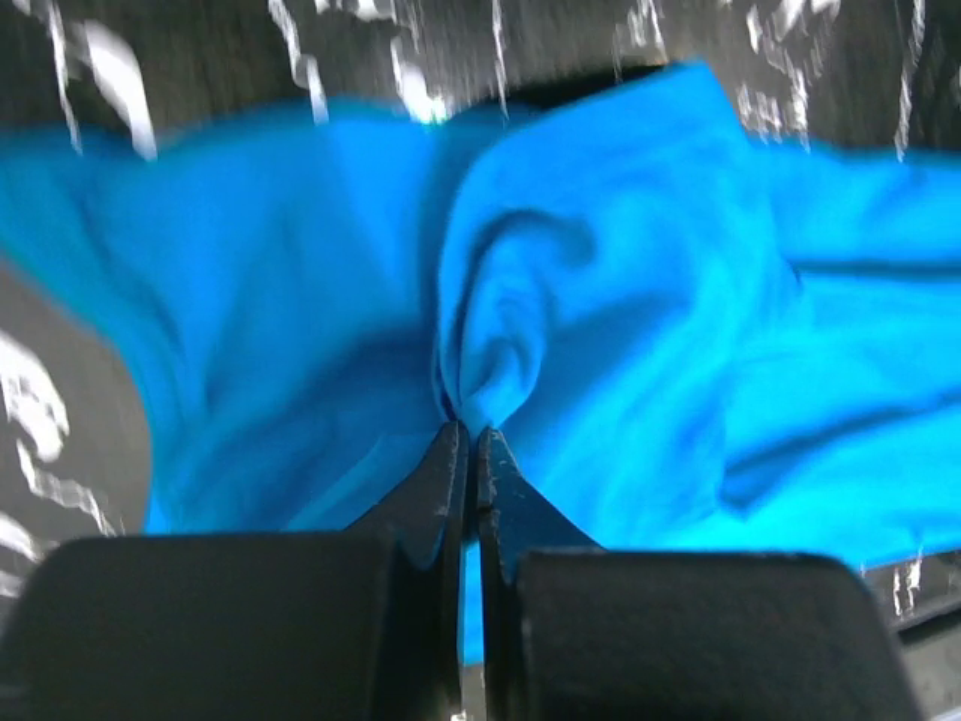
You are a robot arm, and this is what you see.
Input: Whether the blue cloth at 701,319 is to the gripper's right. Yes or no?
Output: Yes
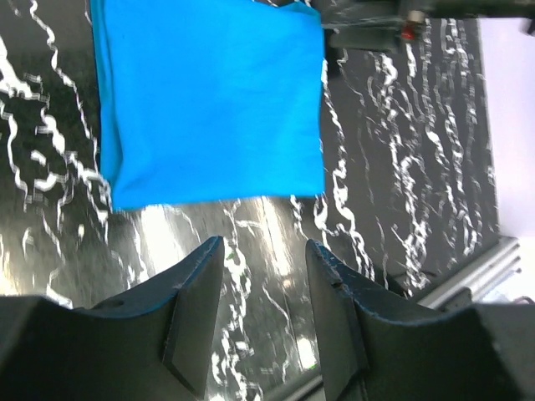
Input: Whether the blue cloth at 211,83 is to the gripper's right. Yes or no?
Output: No
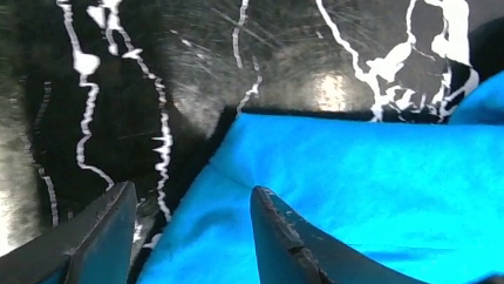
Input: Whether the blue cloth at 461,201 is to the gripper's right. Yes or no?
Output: Yes
